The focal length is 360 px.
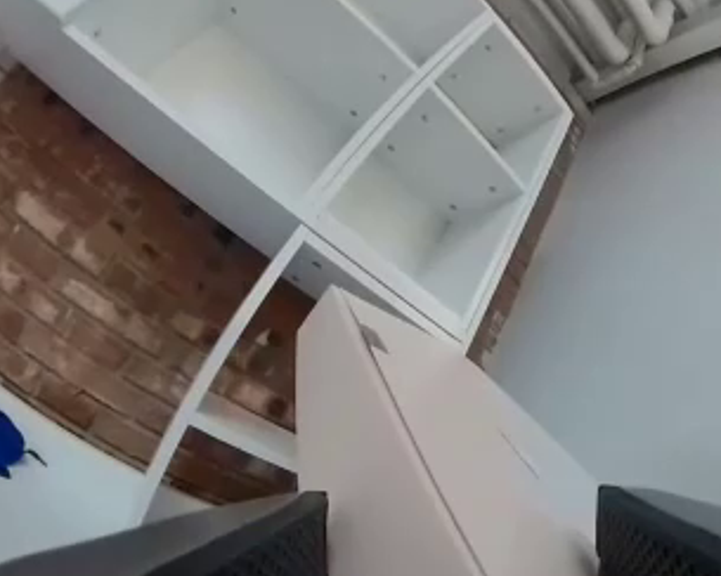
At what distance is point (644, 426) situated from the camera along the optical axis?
476mm

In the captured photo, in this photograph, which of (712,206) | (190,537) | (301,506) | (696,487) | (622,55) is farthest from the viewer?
(622,55)

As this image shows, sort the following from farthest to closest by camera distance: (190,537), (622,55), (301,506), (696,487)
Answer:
1. (622,55)
2. (696,487)
3. (301,506)
4. (190,537)

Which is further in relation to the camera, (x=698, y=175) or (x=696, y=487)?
(x=698, y=175)

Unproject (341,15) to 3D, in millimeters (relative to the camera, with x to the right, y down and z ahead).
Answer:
(-57, -455, 547)

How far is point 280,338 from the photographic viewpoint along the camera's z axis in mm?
605

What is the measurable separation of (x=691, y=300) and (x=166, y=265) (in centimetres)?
96.6

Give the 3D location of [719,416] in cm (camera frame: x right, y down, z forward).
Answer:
(57.3, 20.8, 36.5)

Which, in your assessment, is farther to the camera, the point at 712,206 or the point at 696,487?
the point at 712,206

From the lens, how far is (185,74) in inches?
25.76

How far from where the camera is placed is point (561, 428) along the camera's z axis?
62.2 cm

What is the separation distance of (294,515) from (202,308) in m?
0.556

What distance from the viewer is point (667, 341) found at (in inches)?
20.53

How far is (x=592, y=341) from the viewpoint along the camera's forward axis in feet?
2.234

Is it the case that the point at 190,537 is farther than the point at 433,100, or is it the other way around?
the point at 433,100

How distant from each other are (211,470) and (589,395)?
0.723 metres

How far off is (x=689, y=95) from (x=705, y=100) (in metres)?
0.095

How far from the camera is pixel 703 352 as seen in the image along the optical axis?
17.55 inches

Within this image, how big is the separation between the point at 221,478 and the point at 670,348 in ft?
2.786

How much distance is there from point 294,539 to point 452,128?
0.674 metres

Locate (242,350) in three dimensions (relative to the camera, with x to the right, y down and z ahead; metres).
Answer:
(-0.191, 0.097, 0.583)

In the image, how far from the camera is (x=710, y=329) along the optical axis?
1.490 ft

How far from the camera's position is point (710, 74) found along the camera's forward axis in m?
0.796
